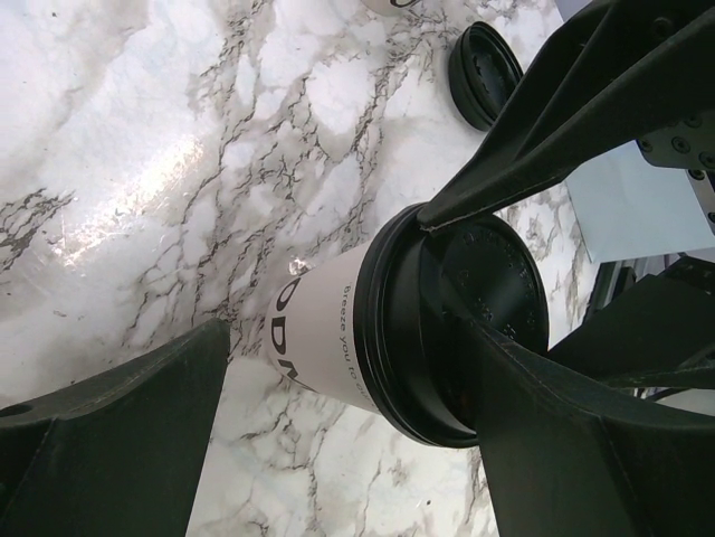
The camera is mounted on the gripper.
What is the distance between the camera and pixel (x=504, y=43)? 38.4 centimeters.
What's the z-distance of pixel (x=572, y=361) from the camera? 16.1 centimeters.
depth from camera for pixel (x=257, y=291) 23.0 centimeters.
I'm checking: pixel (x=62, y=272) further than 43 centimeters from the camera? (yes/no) No.
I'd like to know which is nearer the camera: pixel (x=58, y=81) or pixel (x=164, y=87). Pixel (x=58, y=81).
